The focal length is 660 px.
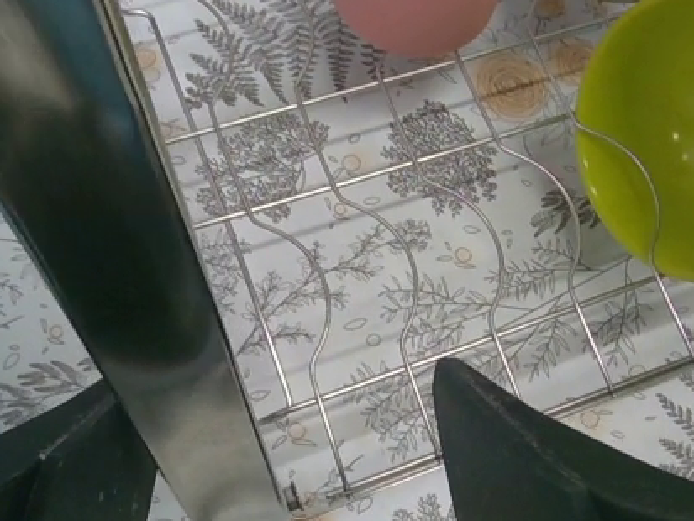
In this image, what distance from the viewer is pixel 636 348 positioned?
32.4 centimetres

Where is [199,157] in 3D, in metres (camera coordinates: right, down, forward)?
(-0.074, -0.052, 0.329)

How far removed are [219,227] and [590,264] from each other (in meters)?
0.184

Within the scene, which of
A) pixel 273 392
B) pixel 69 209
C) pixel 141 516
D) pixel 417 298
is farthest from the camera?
pixel 417 298

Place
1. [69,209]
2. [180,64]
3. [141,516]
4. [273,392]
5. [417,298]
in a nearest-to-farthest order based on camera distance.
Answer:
[69,209], [141,516], [273,392], [417,298], [180,64]

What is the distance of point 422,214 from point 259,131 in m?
0.092

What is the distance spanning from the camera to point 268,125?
0.338 metres

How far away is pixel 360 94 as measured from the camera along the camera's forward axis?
0.349m

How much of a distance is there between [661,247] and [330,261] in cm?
14.5

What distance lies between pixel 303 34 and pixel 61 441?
30.5cm

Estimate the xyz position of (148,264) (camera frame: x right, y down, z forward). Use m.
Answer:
(-0.025, 0.001, 0.082)

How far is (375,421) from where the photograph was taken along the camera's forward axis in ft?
0.984

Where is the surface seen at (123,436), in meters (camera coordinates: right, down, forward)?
(-0.040, 0.031, 0.114)

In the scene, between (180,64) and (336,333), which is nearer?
(336,333)

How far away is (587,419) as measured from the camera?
0.311 meters

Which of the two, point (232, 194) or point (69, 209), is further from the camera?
point (232, 194)

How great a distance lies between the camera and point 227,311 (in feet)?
1.010

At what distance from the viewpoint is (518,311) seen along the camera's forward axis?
323 mm

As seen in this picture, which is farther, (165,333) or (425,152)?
(425,152)

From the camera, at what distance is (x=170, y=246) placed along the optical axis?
0.082 m

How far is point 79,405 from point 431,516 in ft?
0.721

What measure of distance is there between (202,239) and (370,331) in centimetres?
9.2

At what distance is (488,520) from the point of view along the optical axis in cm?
10.8
